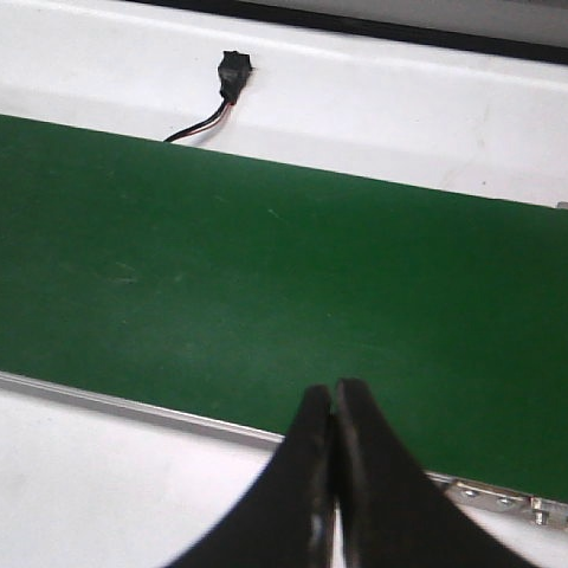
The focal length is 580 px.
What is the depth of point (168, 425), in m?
0.325
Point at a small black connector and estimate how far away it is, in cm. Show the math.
Location: (234, 70)
Endpoints: (223, 97), (240, 53)
Apparent size = sqrt((240 - 223)^2 + (97 - 53)^2) = 47 px
True size ≈ 3.7 cm
Depth = focal length * true size / apparent size = 580 * 3.7 / 47 = 45.7 cm
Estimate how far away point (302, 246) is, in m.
0.310
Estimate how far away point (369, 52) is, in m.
0.457
